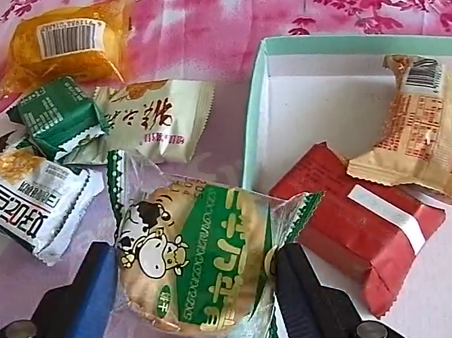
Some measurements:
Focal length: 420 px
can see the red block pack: Yes
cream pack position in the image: (150, 119)
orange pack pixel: (68, 45)
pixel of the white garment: Not found
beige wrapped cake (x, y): (428, 133)
